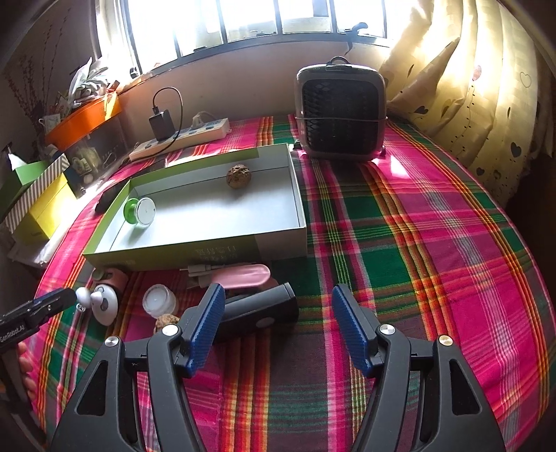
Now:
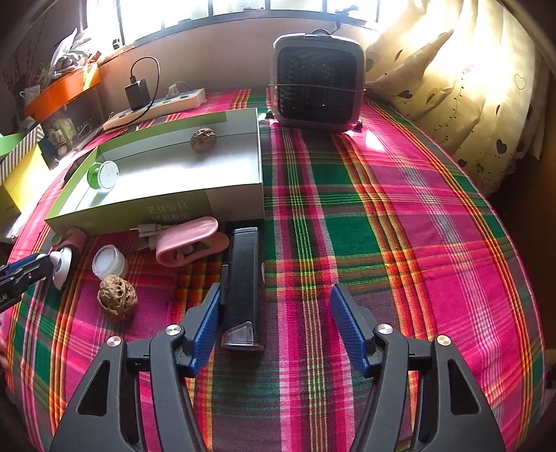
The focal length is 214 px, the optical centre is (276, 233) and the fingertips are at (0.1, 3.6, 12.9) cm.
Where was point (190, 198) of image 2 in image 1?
[239, 242]
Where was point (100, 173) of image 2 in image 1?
[138, 210]
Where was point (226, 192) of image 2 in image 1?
[274, 236]
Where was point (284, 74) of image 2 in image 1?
[310, 108]
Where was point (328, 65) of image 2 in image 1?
[350, 96]
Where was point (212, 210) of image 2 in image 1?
[260, 252]
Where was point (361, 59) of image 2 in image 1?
[381, 88]
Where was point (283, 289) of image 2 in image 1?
[328, 321]
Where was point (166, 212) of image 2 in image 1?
[215, 254]
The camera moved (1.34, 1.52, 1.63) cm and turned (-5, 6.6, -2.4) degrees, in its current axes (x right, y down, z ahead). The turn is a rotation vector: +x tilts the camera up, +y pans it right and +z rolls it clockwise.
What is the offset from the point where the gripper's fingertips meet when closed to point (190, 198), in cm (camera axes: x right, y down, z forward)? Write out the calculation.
Same point in image 1: (239, 242)
Lens distortion: too large to triangulate
Estimated depth ≈ 13.5 cm
Right of the camera ≈ -5.8 cm
Down from the camera ≈ -2.3 cm
From the fingertips = (right, down, depth) - fingertips = (-5.8, -2.3, 13.5) - (0.1, 3.6, 12.9) = (-5.9, -5.9, 0.6) cm
Would closing now pinch that exact spot? no
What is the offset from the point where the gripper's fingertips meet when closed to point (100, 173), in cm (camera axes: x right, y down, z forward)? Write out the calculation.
Same point in image 1: (138, 210)
Lens distortion: too large to triangulate
Estimated depth ≈ 17.0 cm
Right of the camera ≈ -19.4 cm
Down from the camera ≈ -6.6 cm
From the fingertips = (right, down, depth) - fingertips = (-19.4, -6.6, 17.0) - (0.1, 3.6, 12.9) = (-19.5, -10.2, 4.1) cm
Would closing now pinch that exact spot? no
